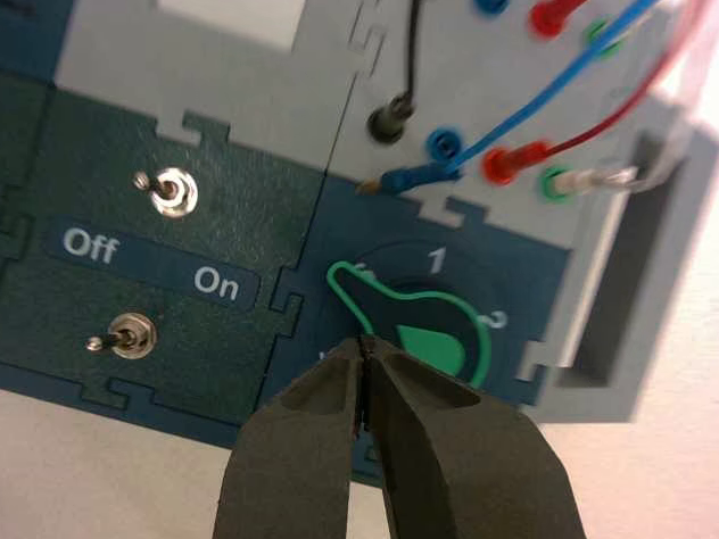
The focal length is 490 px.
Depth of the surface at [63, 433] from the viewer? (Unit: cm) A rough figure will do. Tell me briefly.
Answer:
Its depth is about 26 cm.
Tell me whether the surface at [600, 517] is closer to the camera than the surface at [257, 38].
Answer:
no
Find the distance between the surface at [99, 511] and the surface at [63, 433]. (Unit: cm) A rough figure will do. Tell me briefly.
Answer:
About 5 cm.
